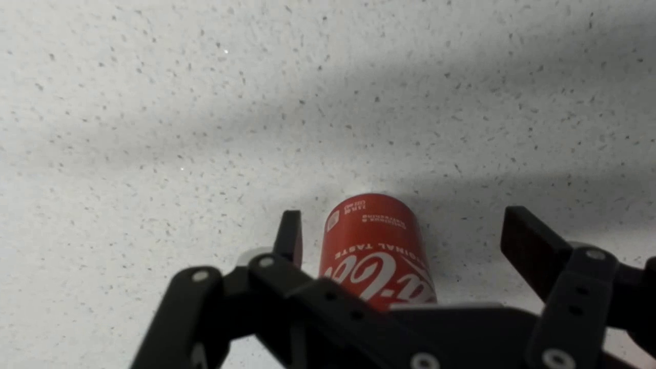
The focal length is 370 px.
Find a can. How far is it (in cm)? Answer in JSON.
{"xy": [374, 262], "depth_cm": 16.7}
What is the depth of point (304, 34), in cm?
18.0
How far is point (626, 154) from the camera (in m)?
0.199
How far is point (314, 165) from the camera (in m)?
0.213
